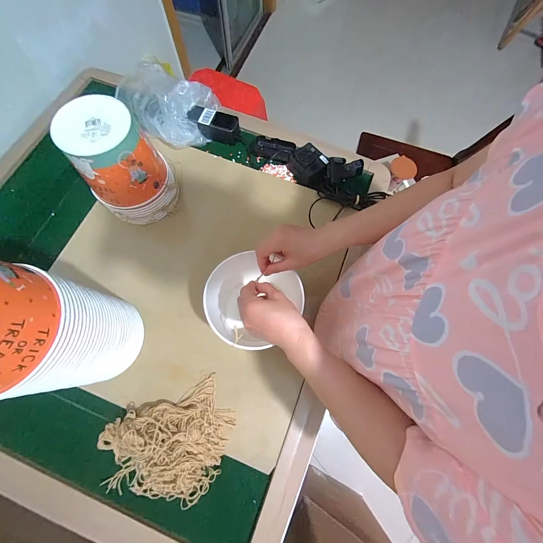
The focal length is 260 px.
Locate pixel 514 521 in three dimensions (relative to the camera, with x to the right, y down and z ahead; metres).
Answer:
(0.145, 0.149, 0.154)

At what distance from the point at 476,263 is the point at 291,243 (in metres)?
0.23

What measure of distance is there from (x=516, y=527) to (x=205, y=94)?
85.4 cm

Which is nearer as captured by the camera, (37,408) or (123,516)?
(123,516)

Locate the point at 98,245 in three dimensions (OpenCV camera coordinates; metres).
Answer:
(-0.381, -0.058, 0.568)

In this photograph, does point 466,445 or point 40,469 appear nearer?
point 466,445

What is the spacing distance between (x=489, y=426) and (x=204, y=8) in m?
2.98

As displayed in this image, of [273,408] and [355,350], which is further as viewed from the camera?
[273,408]

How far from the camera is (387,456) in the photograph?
0.28m

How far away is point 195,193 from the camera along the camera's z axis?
25.31 inches

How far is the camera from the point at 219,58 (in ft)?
7.14

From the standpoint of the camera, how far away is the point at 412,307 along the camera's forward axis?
10.28 inches

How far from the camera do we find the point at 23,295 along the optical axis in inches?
10.98

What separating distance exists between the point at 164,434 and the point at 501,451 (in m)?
0.47

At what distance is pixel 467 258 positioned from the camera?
22.6 cm

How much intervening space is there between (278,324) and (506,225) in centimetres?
24.8

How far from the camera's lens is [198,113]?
2.254 feet

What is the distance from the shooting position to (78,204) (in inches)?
26.81

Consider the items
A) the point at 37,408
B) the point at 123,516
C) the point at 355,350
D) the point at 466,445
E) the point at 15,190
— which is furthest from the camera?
the point at 15,190

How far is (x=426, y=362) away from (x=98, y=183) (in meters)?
0.57

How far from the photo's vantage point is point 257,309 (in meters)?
0.35

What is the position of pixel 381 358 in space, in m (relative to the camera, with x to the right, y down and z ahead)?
(0.117, 0.093, 0.275)

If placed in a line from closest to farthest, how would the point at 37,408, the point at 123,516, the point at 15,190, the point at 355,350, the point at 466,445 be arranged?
the point at 466,445, the point at 355,350, the point at 123,516, the point at 37,408, the point at 15,190
